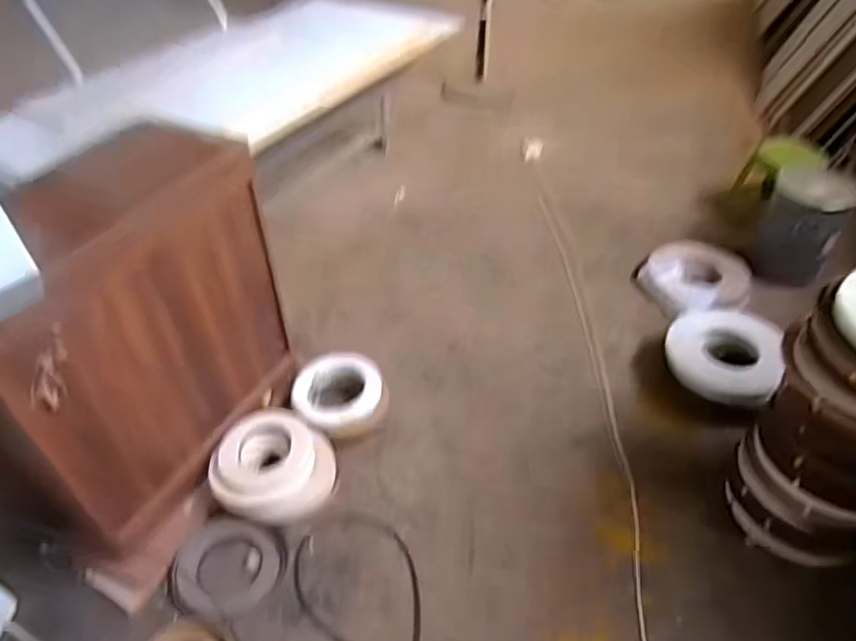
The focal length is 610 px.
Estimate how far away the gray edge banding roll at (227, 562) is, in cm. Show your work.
Edge pixels: (170, 568), (285, 568)
Real size ~ 31.4 cm
Apparent size = 285 - 170 = 115 px
Depth = focal length * real size / apparent size = 610 * 31.4 / 115 = 166.6 cm
